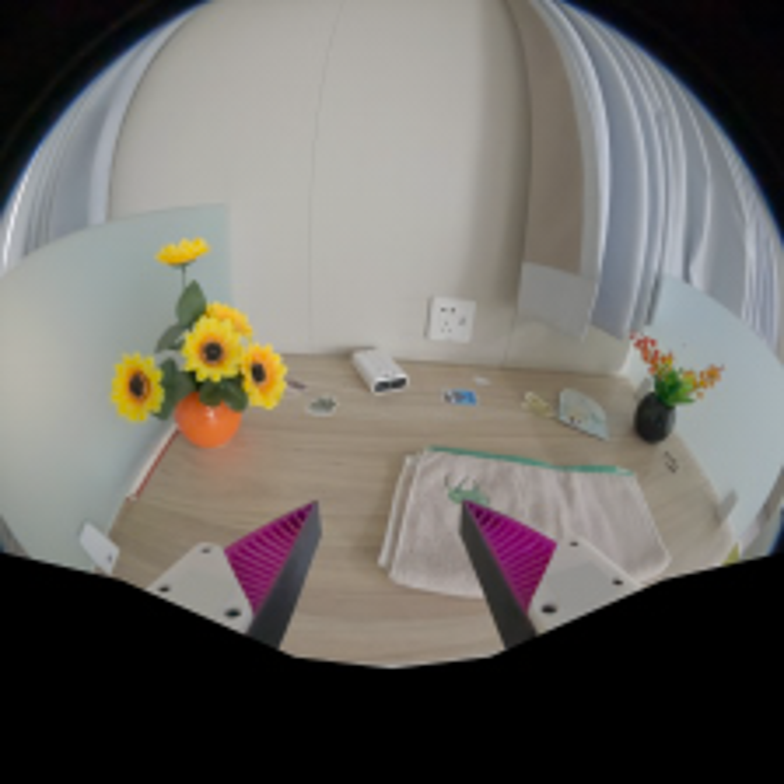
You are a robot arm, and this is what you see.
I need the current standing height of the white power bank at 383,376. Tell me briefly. It stands 3 cm high.
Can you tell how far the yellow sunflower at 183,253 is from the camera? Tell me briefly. It's 23 cm away.
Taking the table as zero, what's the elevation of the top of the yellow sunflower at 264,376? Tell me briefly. It reaches 15 cm.
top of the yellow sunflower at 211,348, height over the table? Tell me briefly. It reaches 19 cm.
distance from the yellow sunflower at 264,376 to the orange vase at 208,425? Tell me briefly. I get 11 cm.
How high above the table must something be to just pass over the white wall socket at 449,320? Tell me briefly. Its top is 13 cm up.
